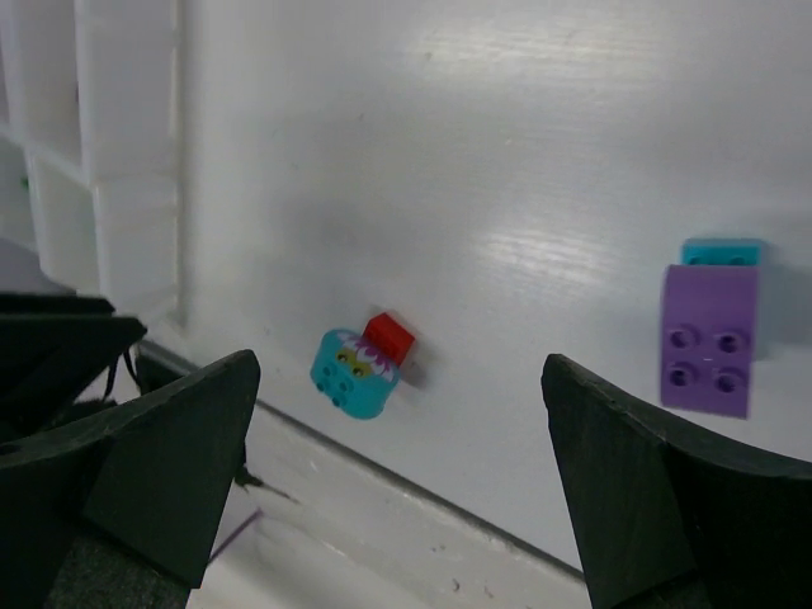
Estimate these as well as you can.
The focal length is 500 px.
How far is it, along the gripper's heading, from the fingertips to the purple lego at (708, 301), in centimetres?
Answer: 3.9 cm
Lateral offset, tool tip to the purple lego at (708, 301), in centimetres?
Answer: 11.6 cm to the right
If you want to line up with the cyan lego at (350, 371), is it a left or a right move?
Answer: left
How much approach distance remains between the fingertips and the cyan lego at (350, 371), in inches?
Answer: 3.9 in
